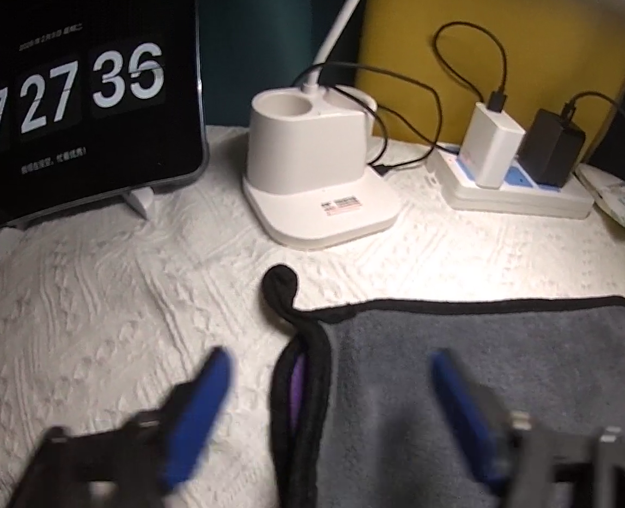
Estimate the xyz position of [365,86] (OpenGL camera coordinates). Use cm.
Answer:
(4.7, 15.4, -27.6)

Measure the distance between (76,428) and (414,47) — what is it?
0.353 metres

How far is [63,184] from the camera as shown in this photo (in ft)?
0.652

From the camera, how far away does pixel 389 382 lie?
0.143 m

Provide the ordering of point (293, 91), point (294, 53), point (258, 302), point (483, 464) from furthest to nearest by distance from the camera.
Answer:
point (294, 53) → point (293, 91) → point (258, 302) → point (483, 464)

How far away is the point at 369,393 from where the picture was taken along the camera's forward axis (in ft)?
0.451

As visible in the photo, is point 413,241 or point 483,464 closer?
point 483,464

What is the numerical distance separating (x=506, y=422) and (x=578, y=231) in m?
0.302

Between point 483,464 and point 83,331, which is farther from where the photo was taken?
point 83,331

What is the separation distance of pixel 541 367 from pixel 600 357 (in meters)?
0.062

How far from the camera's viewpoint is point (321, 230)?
0.213 meters

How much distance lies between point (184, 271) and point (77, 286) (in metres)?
0.074

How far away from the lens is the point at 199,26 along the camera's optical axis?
216 millimetres

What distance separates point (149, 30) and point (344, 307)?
0.794ft

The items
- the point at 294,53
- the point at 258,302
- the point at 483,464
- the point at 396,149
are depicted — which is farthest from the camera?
the point at 396,149

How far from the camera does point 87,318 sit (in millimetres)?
159

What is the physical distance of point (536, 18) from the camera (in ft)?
0.600

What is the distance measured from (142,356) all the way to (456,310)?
0.568 feet

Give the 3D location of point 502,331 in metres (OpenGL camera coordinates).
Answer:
(0.111, -0.045, -0.169)

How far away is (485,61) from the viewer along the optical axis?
233mm

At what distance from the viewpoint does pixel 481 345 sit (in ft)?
0.530

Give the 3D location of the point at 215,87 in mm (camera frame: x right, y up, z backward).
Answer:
(-87, 149, -264)

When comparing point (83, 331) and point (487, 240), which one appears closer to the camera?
point (83, 331)
